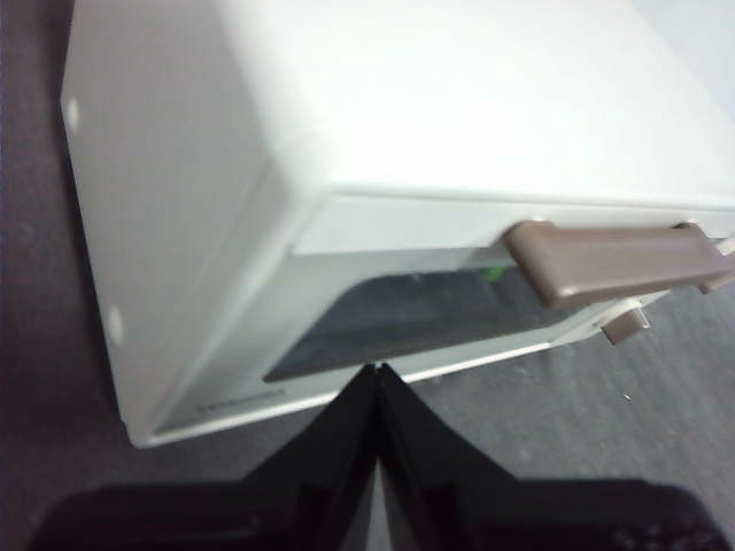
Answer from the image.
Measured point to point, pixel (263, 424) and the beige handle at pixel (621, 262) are 201mm apart.
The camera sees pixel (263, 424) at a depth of 288mm.
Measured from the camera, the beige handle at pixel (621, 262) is 182mm away.
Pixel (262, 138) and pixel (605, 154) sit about 134mm from each other.
